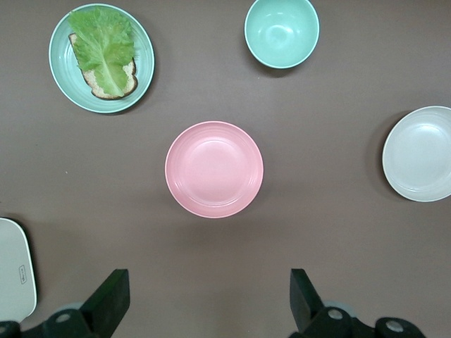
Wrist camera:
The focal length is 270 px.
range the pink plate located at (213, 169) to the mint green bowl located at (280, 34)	298 millimeters
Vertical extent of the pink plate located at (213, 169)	19 millimeters
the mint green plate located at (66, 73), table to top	18 millimeters
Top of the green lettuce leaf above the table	34 millimeters
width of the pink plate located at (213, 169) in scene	197 millimeters
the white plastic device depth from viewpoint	559 millimeters
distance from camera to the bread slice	533 millimeters
